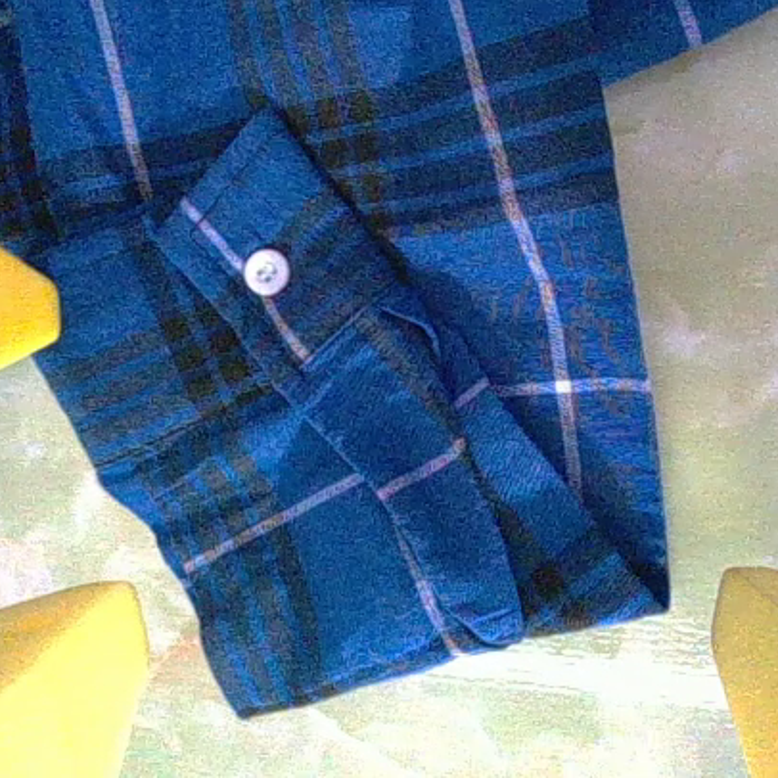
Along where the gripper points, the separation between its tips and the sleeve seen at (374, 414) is 94 millimeters.
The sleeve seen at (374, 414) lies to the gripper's left.
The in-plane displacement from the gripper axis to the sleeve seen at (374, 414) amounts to 12 millimeters left and 30 millimeters down.
